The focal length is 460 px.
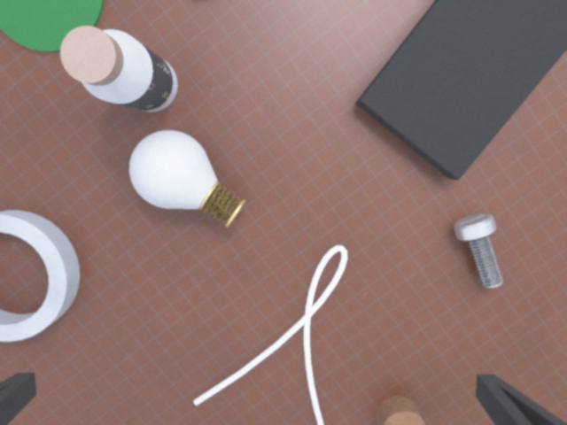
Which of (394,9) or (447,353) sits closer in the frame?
(394,9)

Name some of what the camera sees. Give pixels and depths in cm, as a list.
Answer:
- bolt [481, 245]: 36.5 cm
- bottle [119, 68]: 26.2 cm
- bulb [179, 175]: 32.5 cm
- box [465, 75]: 34.5 cm
- cylinder [399, 412]: 38.3 cm

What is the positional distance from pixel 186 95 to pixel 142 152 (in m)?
0.072

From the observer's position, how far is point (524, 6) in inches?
13.31

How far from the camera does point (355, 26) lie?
0.364 meters

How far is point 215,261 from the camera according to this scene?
39.0 centimetres

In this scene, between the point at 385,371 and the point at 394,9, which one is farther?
the point at 385,371

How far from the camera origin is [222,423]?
0.411 m

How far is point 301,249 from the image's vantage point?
15.30 inches

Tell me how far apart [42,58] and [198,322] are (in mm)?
248

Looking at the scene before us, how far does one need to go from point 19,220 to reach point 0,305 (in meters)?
0.089

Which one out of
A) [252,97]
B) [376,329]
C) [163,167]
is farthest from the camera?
[376,329]

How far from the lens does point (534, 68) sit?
344mm

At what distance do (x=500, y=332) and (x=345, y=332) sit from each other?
134 millimetres

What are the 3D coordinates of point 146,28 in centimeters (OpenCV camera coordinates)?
(-10.7, -14.4, 36.4)

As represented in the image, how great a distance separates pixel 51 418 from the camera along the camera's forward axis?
0.410 metres

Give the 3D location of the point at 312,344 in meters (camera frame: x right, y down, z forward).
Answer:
(0.025, 0.114, 0.400)

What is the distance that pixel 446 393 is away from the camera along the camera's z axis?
40.6 cm
